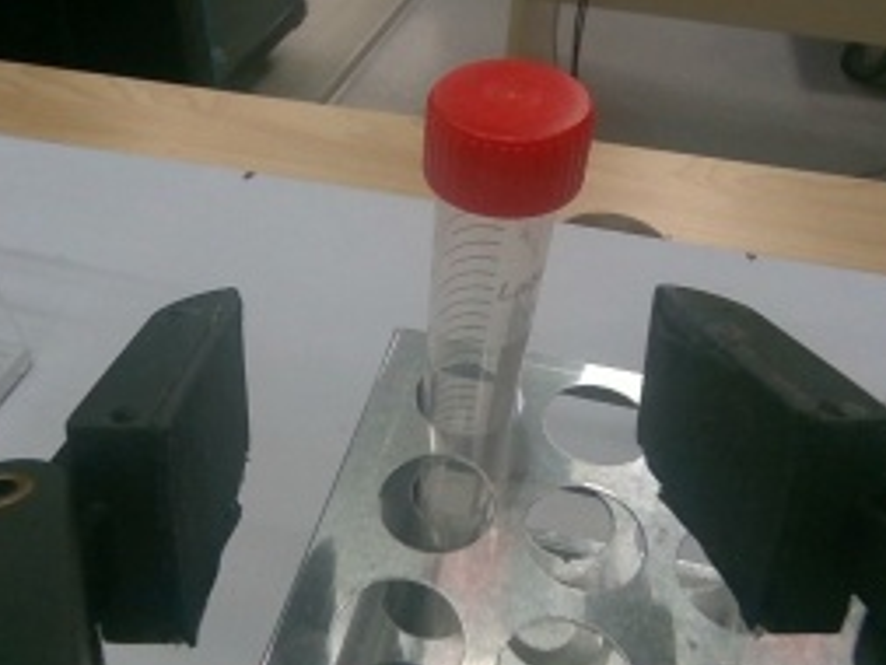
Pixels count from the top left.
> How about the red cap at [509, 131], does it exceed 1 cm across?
Yes
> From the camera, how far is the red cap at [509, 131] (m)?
About 0.089 m.
